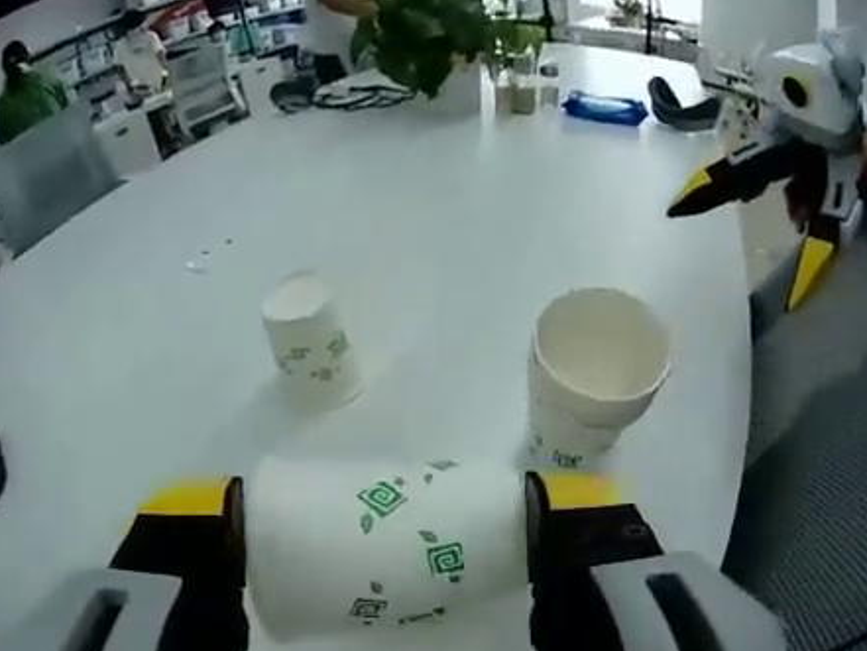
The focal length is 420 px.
Length of the straight line joining the lone upside-down cup located at (311, 337) and the green-patterned paper cup located at (386, 549)? Give it in metres. Reply in plain English.
=> distance from the lone upside-down cup located at (311, 337) to the green-patterned paper cup located at (386, 549) is roughly 0.188 m
Which is further into the scene, the green-patterned paper cup located at (386, 549) or the lone upside-down cup located at (311, 337)? Reply in plain English.
=> Comparing the lone upside-down cup located at (311, 337) and the green-patterned paper cup located at (386, 549), the more distant object is the lone upside-down cup.
Work out how long the lone upside-down cup located at (311, 337) is. Give it in metres. Reply in plain English.
=> The real-world length of the lone upside-down cup located at (311, 337) comes to approximately 0.102 m.
